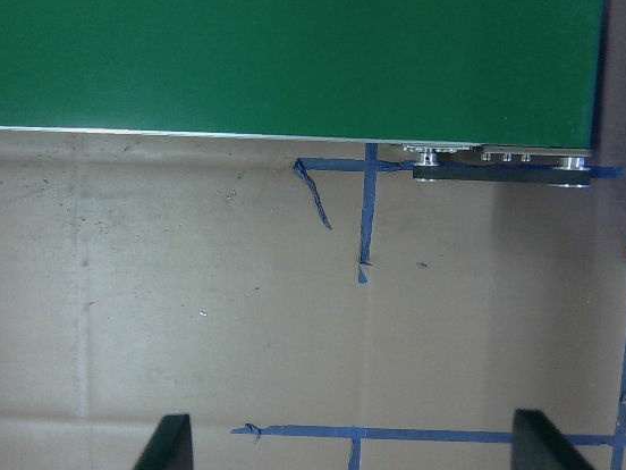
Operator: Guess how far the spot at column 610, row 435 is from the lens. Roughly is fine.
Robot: 48 cm
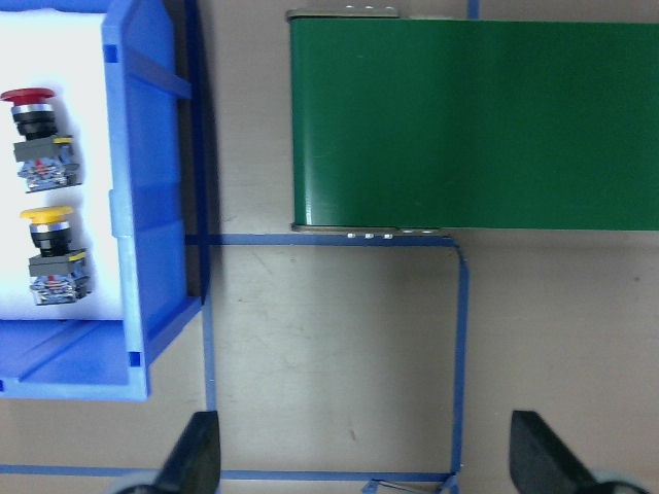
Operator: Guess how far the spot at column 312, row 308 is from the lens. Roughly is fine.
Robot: 45 cm
